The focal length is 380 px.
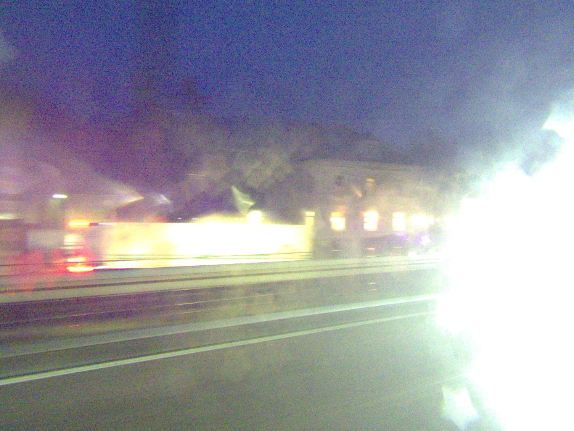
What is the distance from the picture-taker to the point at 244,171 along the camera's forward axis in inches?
1028

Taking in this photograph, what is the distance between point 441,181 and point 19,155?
69289 mm

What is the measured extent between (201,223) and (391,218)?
2668 cm

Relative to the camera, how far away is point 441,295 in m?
7.69

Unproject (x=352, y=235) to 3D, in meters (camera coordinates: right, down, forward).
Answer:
(6.70, 1.97, 37.83)

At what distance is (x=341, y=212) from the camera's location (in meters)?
39.5

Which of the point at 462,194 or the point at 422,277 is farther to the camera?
the point at 462,194

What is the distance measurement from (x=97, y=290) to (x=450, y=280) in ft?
73.9

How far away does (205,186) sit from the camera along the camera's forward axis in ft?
84.9

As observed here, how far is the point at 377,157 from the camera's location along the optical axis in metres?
43.6

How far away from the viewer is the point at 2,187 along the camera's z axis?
979 inches

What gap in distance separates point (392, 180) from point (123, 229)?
3116 cm

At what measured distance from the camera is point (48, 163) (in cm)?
7555

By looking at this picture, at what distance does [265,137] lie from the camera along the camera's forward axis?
26.0 m

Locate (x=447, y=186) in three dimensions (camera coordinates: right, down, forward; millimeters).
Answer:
(22427, -3905, 51498)

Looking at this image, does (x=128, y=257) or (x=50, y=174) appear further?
(x=50, y=174)

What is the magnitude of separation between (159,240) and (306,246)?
17.9 meters

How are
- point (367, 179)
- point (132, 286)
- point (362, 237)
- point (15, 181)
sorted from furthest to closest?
1. point (367, 179)
2. point (362, 237)
3. point (15, 181)
4. point (132, 286)

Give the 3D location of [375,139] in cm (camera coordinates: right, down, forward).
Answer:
(1050, -857, 4370)

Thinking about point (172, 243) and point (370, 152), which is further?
point (370, 152)

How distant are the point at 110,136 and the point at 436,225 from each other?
63419 mm

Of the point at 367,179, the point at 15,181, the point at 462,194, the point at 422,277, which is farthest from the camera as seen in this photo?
the point at 462,194

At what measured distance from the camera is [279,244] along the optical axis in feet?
87.6
